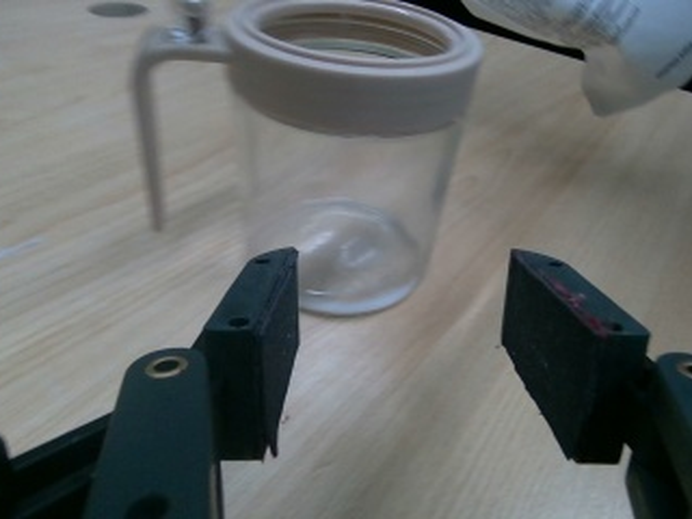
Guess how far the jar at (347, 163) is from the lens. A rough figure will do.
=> 5 inches.
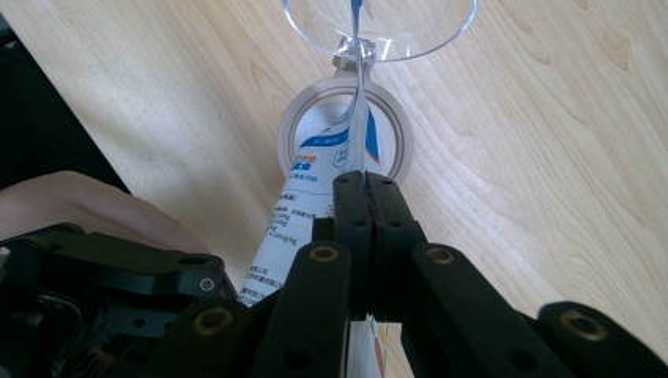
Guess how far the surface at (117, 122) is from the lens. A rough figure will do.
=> 11 inches.
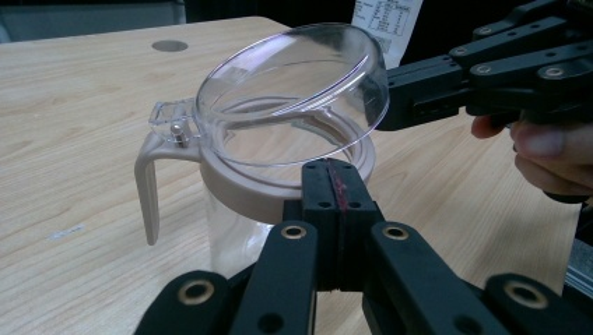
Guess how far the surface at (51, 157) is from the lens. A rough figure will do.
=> 9 inches.
